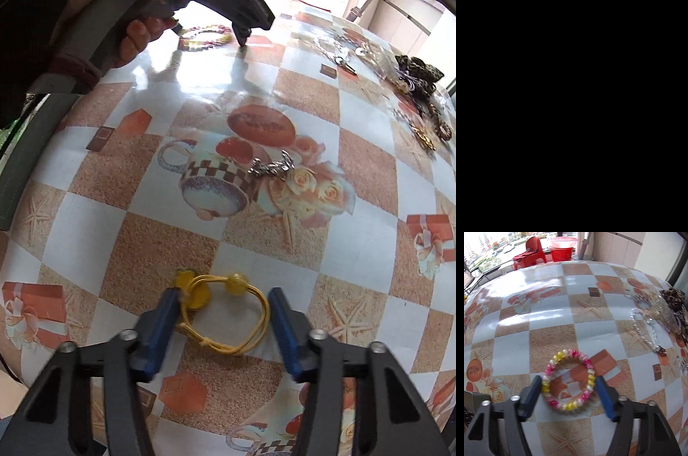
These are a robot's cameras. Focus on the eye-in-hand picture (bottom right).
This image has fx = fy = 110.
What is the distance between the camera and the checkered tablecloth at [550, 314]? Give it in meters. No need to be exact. 0.16 meters
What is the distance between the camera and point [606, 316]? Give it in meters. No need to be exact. 0.16 meters
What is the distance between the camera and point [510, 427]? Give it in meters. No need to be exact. 0.04 meters
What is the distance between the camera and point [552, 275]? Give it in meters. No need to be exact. 0.20 meters
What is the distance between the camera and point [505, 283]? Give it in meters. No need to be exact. 0.19 meters
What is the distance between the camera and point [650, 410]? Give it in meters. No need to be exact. 0.06 meters
